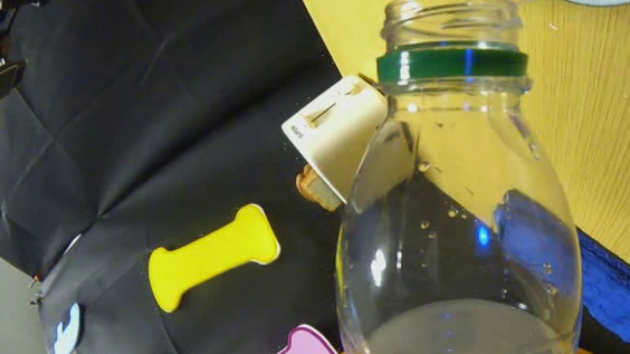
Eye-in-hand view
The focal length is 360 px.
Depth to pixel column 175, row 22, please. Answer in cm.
60.3 centimeters.

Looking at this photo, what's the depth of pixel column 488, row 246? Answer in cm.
6.2 centimeters.

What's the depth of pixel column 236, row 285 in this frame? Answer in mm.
464 millimeters.

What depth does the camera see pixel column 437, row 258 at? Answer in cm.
6.5 centimeters.

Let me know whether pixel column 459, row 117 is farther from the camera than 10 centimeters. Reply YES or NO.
NO.

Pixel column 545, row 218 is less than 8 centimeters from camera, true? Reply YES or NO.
YES.

